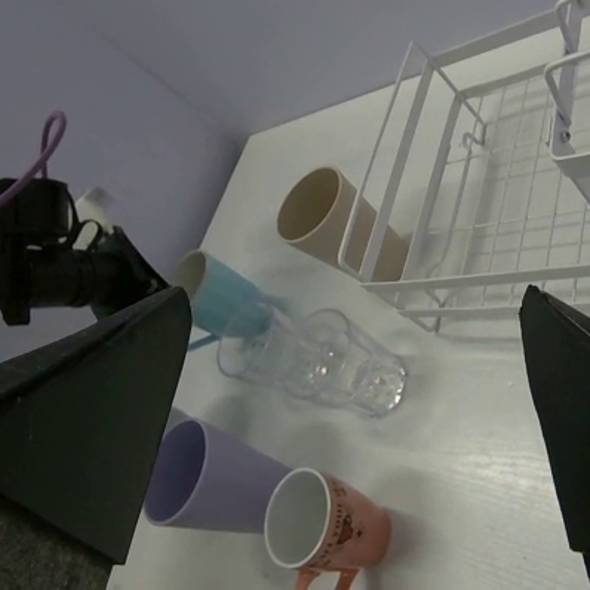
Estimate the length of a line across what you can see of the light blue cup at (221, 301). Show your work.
Real size ≈ 9.9 cm
Endpoints: (208, 253), (230, 335)
Size in the image = sqrt((230 - 208)^2 + (335 - 253)^2) = 85 px
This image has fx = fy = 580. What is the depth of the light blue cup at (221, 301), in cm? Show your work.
Distance from the camera = focal length * real size / size in the image = 580 * 9.9 / 85 = 67.6 cm
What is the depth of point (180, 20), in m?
0.839
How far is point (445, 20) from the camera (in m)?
0.706
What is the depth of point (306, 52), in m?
0.829
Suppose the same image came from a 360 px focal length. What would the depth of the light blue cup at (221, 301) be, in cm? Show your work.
Distance from the camera = focal length * real size / size in the image = 360 * 9.9 / 85 = 41.9 cm
